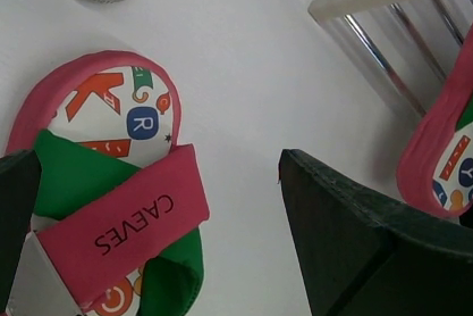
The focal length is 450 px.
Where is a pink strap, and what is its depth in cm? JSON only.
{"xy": [108, 239], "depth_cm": 22.9}
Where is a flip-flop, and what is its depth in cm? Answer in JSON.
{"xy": [100, 121], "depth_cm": 26.9}
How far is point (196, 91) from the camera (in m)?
0.342
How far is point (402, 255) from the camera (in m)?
0.072
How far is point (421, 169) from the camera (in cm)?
37.4
